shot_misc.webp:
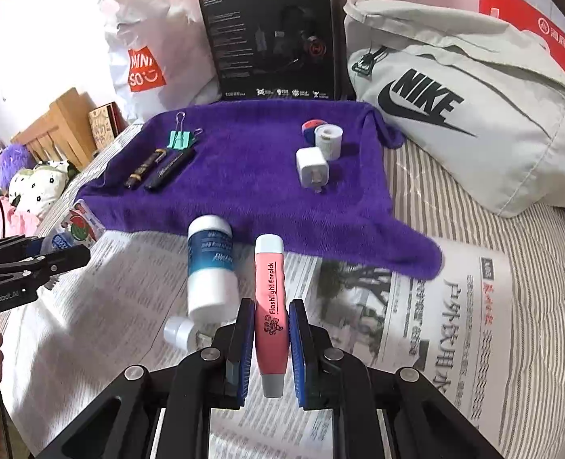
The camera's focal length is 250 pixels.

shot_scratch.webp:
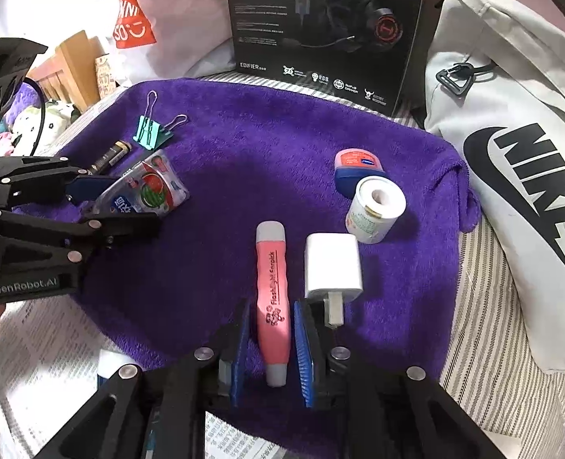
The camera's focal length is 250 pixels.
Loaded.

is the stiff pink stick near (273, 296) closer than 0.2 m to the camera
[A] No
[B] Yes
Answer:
[B]
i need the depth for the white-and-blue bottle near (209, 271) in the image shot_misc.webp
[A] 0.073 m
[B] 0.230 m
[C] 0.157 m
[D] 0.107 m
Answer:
[C]
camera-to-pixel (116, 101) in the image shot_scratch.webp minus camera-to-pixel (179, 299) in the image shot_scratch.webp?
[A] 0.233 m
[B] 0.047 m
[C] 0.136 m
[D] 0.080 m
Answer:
[D]
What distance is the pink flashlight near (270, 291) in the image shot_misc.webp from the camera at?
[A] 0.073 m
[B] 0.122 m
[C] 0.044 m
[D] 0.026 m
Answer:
[B]
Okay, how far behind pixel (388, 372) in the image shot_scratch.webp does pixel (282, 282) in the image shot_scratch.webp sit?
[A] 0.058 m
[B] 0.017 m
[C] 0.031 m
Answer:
[A]
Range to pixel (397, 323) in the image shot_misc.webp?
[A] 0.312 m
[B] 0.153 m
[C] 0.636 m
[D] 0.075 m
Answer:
[B]
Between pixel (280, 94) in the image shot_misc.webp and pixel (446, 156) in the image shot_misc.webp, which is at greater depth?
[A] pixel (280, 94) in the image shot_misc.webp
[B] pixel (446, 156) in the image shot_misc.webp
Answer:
[A]
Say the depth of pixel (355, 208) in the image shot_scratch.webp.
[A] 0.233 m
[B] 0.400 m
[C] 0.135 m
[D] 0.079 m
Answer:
[C]
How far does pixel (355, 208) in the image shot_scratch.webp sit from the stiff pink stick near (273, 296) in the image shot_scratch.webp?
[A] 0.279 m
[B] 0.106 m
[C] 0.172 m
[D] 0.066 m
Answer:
[D]
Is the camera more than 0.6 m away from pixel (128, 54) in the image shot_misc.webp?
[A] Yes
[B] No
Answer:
[B]
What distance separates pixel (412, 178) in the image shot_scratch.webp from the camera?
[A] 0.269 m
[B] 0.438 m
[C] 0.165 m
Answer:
[C]
